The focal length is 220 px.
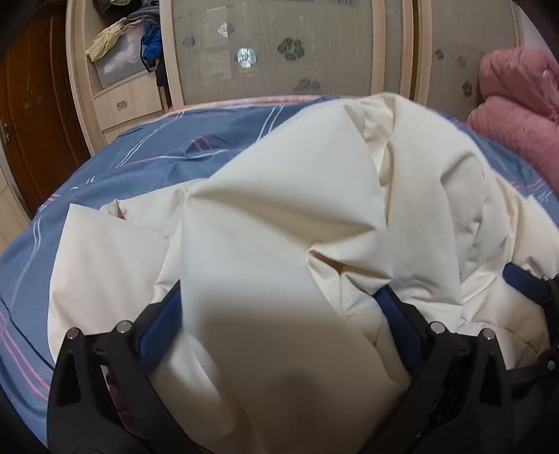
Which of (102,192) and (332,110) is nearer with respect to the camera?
(332,110)

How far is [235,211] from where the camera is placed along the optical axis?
82mm

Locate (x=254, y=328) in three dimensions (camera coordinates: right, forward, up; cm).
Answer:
(-0.9, 7.0, -3.8)

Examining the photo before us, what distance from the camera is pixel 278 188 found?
7.6cm

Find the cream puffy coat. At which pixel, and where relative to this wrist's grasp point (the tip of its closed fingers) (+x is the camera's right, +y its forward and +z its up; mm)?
[280, 217], offset (0, -49, 37)

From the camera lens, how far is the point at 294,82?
656 mm

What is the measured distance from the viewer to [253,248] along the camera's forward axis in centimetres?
8.1

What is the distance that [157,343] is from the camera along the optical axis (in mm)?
66

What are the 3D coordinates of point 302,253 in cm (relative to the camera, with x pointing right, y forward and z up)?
(0.9, 8.6, -1.3)

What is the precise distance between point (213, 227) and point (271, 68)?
2.524 ft

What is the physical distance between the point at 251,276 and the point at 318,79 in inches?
31.28

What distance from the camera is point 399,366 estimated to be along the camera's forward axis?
6.6 centimetres

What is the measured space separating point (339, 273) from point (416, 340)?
0.044 m

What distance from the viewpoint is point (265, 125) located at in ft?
1.111

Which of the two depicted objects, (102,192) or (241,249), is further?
(102,192)

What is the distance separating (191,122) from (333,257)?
48.7cm

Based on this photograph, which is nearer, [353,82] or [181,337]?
[181,337]

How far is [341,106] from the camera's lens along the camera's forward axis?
86 millimetres

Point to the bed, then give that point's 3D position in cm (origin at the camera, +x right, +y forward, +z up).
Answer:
[147, 164], at (-17.8, 24.0, 7.7)
